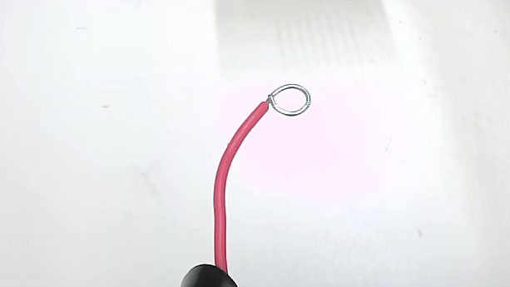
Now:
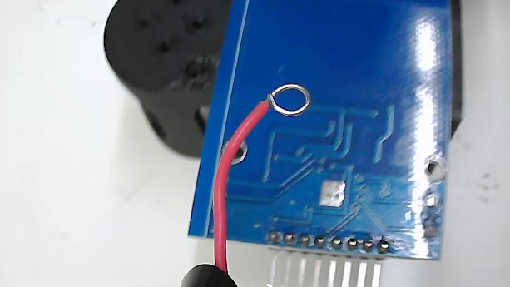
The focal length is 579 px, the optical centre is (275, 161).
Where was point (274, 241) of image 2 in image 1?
out of view
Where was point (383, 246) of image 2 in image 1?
out of view
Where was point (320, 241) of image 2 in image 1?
out of view
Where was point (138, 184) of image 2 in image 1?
out of view
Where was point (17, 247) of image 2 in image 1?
[33, 53]
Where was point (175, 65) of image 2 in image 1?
out of view
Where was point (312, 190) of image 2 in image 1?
out of view
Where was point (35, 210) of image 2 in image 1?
[50, 20]
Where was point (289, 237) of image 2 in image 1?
out of view
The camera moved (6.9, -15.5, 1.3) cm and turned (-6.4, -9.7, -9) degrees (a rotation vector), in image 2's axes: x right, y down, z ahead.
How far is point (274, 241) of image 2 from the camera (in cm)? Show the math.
In image 1: out of view, so can't triangulate
Depth by eye: about 19.4 cm
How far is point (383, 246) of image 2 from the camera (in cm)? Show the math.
In image 1: out of view, so can't triangulate
Depth by eye: about 19.2 cm
